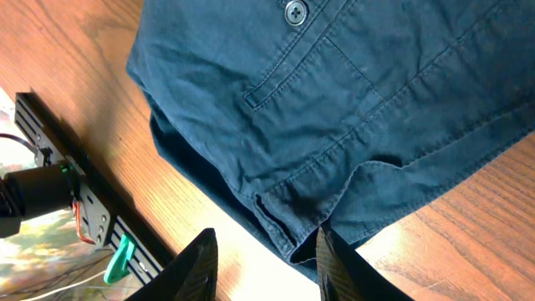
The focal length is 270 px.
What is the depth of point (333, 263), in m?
0.071
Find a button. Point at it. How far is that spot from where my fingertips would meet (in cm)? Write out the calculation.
Where the fingertips would meet: pixel (264, 249), depth ≈ 9.5 cm
Button: pixel (294, 20), depth ≈ 16.7 cm
Ahead = object depth − fingertip depth = 16.7 − 9.5 = 7.2 cm
Right of the fingertips ≈ 1.8 cm
Down from the fingertips ≈ -11.4 cm
Distance = √(ahead² + right² + down²) = √(7.2² + 1.8² + (-11.4)²) = 13.6 cm
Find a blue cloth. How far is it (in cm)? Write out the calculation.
Pixel: (328, 119)
Edge pixels: (155, 139), (519, 139)
Apparent size = 519 − 155 = 364 px
Actual size ≈ 25.4 cm
Depth = focal length × actual size ÷ apparent size = 270 × 25.4 ÷ 364 = 18.8 cm
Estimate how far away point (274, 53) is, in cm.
17.7
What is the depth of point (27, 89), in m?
0.459
